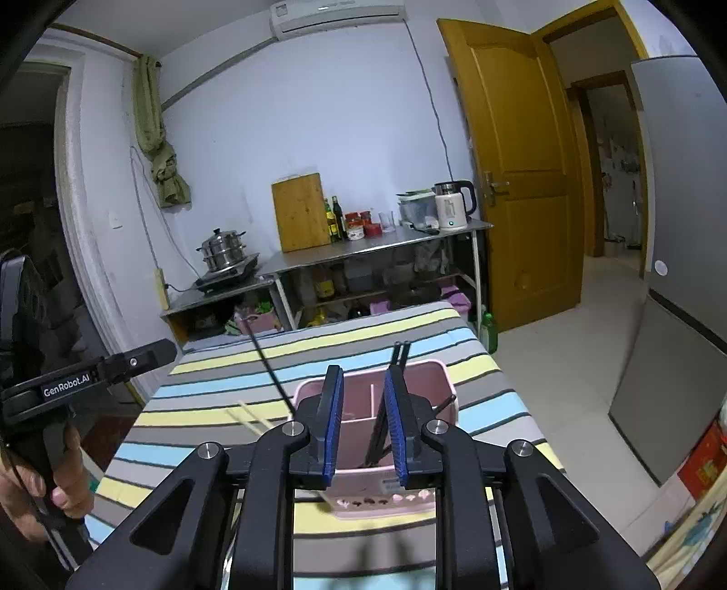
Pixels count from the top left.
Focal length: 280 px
Input: How far off is the point at [229, 125] from whoever took this picture (metres)? Reply in plain English.
Output: Around 1.38 m.
Input: Find the depth of the point at [319, 455]. In metres, please. Reply in plain English.
Output: The camera is 0.07 m from the point at [319, 455].
Input: Estimate depth: the point at [352, 178]. In metres, please. Reply in plain English.
Output: Somewhere near 1.58 m.
Input: I'd like the distance from the camera to the point at [261, 274]. In metres, please. Reply in plain English.
Output: About 1.35 m.
Input: What's the spatial distance between the point at [402, 208] and the point at [261, 274] (metres)? Reply in plain English.
Output: The distance is about 0.89 m.
Input: Depth estimate for the point at [305, 322], please. In metres, please. Reply in plain English.
Output: 1.64 m.
Input: If you measured straight from the point at [352, 178] to the point at [319, 455] with a ruler, what would you get (metres)? Reply in plain English.
Output: It comes to 1.71 m.
